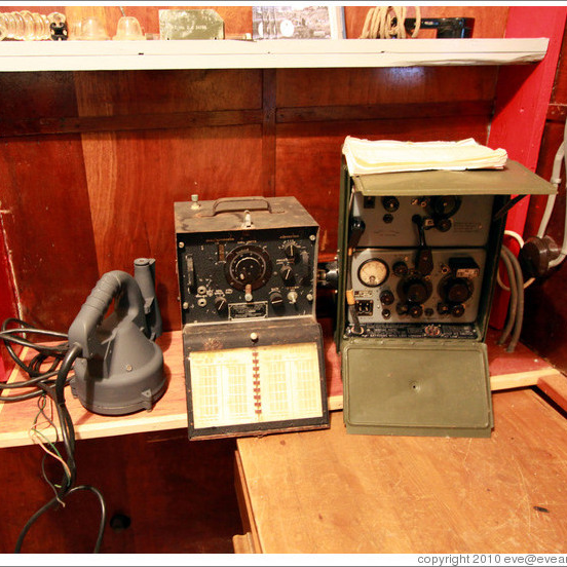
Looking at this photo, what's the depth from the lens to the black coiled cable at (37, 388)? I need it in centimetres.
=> 110.3 centimetres
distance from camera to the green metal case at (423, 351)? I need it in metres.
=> 1.072 metres
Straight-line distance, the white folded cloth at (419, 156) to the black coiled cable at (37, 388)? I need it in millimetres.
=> 831 millimetres
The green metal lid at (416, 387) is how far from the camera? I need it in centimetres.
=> 105.1 centimetres
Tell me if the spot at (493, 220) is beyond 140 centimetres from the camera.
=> no
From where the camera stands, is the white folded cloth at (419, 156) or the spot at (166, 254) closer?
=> the white folded cloth at (419, 156)
